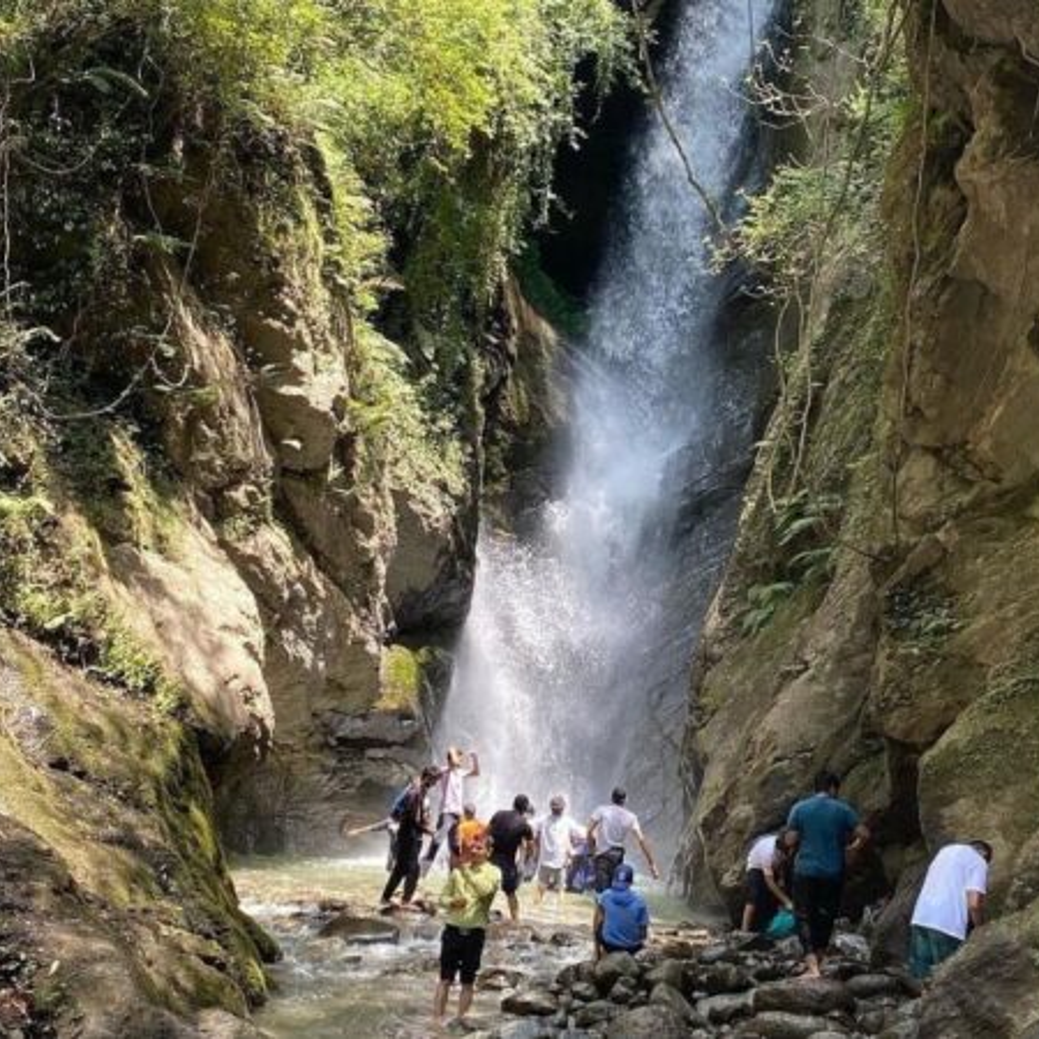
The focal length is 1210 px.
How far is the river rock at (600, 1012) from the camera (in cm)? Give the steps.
Edge pixels: (573, 1015), (620, 1010)
True span ≈ 31.8 cm
Span in pixels = √((620 − 573)² + (1015 − 1010)²) = 47 px
Distance = focal length × true span ÷ span in pixels = 1210 × 31.8 ÷ 47 = 818.7 cm
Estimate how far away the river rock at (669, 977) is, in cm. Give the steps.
Edge pixels: (645, 975), (692, 987)
True span ≈ 36.0 cm
Span in pixels = √((692 − 645)² + (987 − 975)²) = 49 px
Distance = focal length × true span ÷ span in pixels = 1210 × 36.0 ÷ 49 = 889.0 cm
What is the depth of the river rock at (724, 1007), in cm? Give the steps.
Edge pixels: (696, 1011), (752, 1006)
True span ≈ 38.7 cm
Span in pixels = √((752 − 696)² + (1011 − 1006)²) = 56 px
Distance = focal length × true span ÷ span in pixels = 1210 × 38.7 ÷ 56 = 836.2 cm
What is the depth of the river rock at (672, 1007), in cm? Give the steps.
Edge pixels: (655, 984), (687, 1029)
True span ≈ 38.1 cm
Span in pixels = √((687 − 655)² + (1029 − 984)²) = 55 px
Distance = focal length × true span ÷ span in pixels = 1210 × 38.1 ÷ 55 = 838.2 cm
